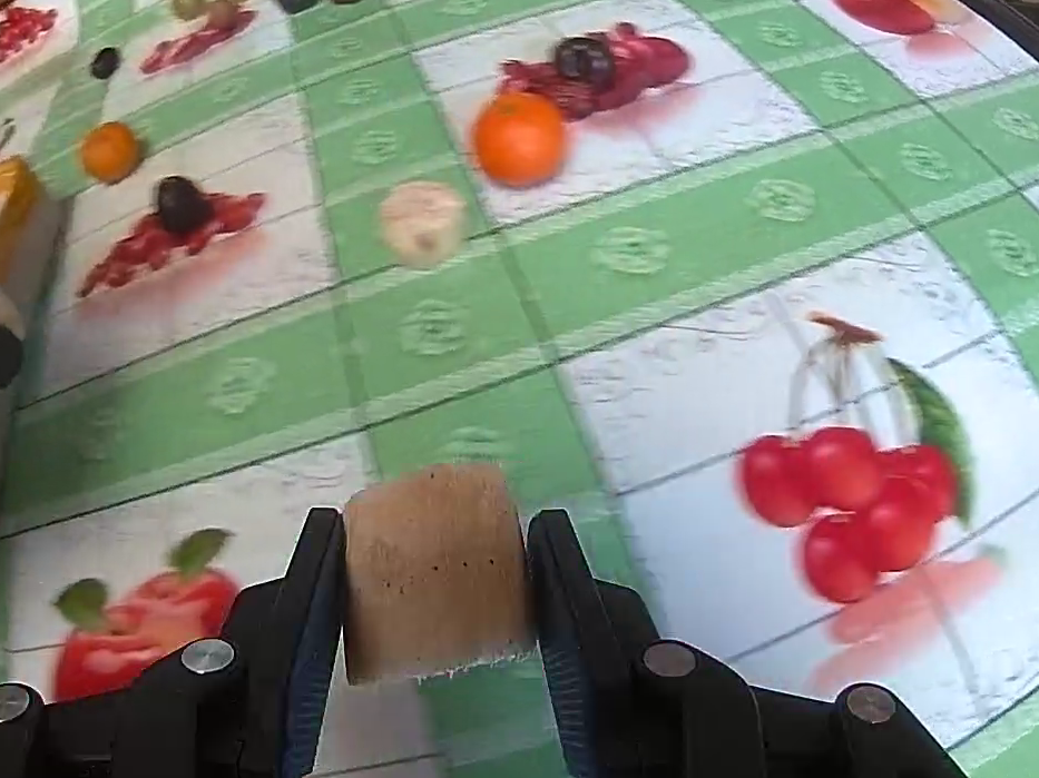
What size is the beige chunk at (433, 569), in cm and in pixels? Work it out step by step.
Real size ≈ 2.7 cm
Edges: (349, 581), (523, 558)
Apparent size = sqrt((523 - 349)^2 + (581 - 558)^2) = 176 px
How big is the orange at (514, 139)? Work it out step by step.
Real size ≈ 3.3 cm
Edges: (472, 139), (567, 139)
Apparent size = 567 - 472 = 95 px
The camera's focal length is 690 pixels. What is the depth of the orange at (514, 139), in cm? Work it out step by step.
Distance from the camera = focal length * real size / apparent size = 690 * 3.3 / 95 = 24.0 cm
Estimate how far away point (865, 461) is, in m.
0.151
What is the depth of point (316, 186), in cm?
27.2
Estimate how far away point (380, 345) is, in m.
0.215
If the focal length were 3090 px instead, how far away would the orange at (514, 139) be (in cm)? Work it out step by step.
Distance from the camera = focal length * real size / apparent size = 3090 * 3.3 / 95 = 107.3 cm
